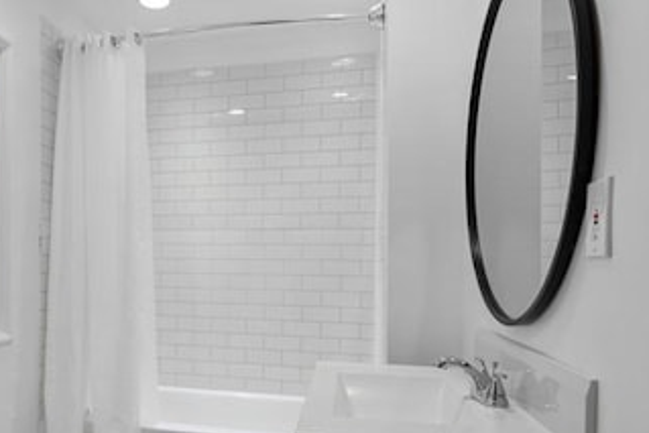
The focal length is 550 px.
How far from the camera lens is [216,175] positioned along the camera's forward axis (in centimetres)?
335

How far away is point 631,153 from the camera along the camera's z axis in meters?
0.98

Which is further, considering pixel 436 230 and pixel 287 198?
pixel 287 198

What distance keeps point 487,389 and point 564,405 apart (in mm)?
352

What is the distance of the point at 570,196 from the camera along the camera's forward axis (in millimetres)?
1151

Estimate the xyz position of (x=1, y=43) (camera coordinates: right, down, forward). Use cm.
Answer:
(-130, -70, 204)

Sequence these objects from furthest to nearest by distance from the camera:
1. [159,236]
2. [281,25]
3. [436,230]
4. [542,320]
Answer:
[159,236] > [281,25] > [436,230] > [542,320]

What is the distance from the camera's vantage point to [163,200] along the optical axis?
334cm

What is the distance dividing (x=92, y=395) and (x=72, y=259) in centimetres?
62

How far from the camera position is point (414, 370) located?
6.04 feet

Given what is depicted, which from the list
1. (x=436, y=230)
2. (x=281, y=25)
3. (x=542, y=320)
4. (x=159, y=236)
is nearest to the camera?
(x=542, y=320)

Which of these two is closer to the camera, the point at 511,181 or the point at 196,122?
the point at 511,181

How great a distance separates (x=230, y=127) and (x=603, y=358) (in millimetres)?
2678

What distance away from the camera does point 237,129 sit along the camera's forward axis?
3372mm

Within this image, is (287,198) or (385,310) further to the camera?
(287,198)

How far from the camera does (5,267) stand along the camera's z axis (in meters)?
2.01

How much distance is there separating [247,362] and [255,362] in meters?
0.05

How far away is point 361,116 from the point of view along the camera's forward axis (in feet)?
11.0

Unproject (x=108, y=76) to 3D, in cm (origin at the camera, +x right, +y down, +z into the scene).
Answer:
(-99, -64, 240)

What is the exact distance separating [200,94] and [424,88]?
1.67 m

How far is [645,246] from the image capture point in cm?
92

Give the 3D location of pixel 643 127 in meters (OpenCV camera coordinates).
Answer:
(0.45, -0.12, 0.95)

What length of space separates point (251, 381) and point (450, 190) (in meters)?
1.75
